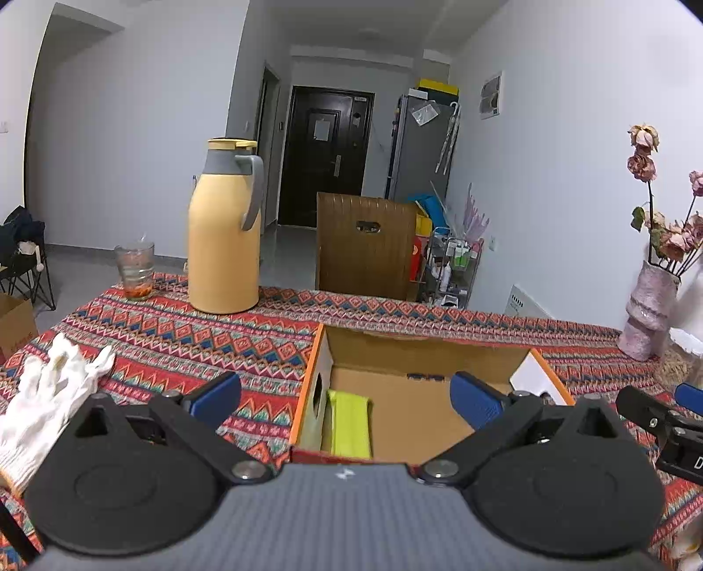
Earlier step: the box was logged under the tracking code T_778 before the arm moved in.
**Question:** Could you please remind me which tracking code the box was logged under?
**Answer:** T_778

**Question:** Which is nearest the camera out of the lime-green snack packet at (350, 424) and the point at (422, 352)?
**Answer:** lime-green snack packet

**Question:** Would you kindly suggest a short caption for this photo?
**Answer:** Robot gripper facing an open box at home

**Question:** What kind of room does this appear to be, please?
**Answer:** A room in a home

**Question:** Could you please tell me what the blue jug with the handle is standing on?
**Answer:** The jug is yellow rather than blue, and it stands on a patterned tablecloth.

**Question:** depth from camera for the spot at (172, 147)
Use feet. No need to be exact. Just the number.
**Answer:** 8

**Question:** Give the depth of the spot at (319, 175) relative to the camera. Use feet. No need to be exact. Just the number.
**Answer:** 15

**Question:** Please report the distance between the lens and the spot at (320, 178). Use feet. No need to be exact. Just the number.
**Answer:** 15

